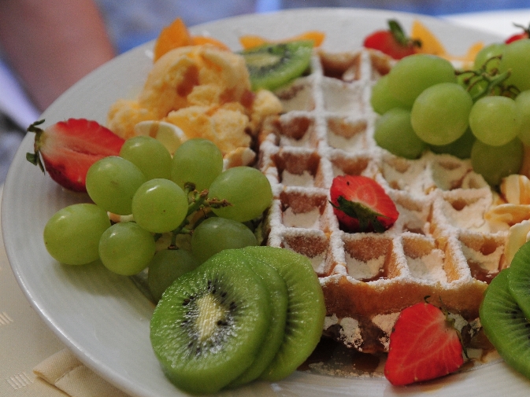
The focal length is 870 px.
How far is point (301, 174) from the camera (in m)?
0.434
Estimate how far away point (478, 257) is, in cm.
39.1
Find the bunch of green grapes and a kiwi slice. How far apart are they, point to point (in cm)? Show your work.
Bunch of green grapes: at (159, 211), depth: about 33.7 cm
Kiwi slice: at (211, 323), depth: about 31.8 cm
Offset across the image: about 4.7 cm
Depth offset = 33.7 - 31.8 = 1.9 cm
Total distance = sqrt(offset across the image^2 + depth offset^2) = sqrt(4.7^2 + 1.9^2) = 5.1 cm
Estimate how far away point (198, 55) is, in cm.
42.8
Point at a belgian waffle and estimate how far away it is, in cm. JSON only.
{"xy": [416, 189], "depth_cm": 42.1}
